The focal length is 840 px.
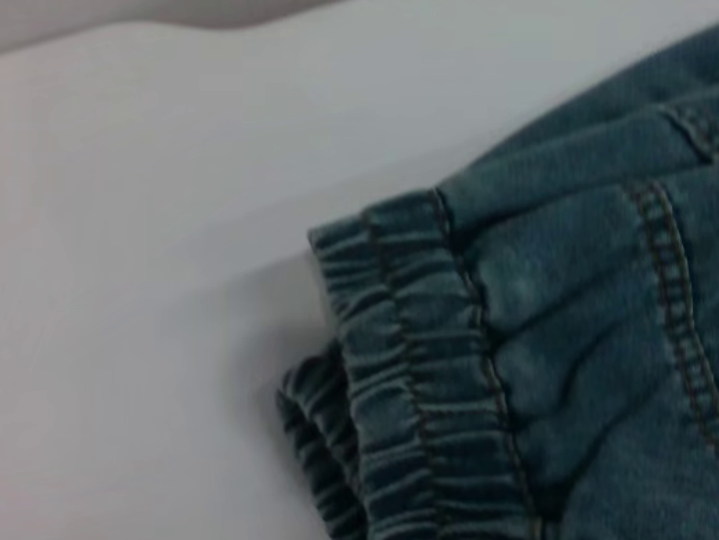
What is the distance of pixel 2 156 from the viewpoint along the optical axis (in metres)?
0.292

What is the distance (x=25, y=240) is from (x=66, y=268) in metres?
0.019

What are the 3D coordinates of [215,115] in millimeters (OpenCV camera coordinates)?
(-51, -55, 299)

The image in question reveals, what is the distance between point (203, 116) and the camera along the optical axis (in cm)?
29.9

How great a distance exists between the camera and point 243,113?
11.78 inches

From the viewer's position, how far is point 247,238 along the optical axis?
273 mm

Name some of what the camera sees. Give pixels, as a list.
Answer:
- waist [428, 398]

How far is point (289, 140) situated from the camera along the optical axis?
0.960 feet

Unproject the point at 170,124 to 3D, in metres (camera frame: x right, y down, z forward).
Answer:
(-0.067, -0.052, 0.297)

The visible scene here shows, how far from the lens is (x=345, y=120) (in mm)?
298

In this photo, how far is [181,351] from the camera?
25.5cm

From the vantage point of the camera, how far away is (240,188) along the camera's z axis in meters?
0.282

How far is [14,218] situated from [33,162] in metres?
0.024
